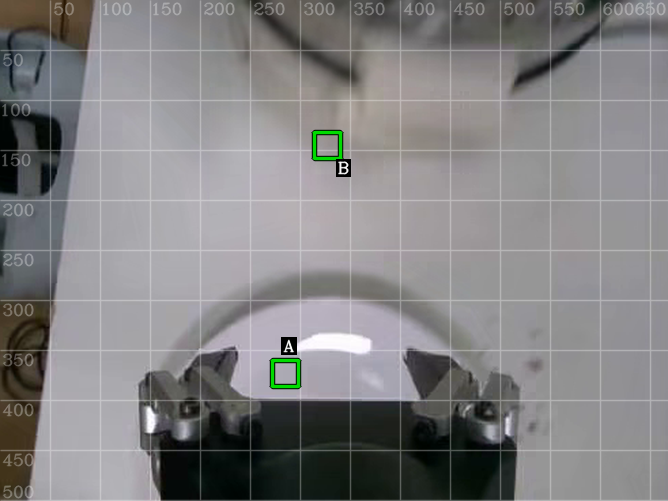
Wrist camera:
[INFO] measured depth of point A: 386 mm
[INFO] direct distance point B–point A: 211 mm
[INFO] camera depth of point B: 416 mm
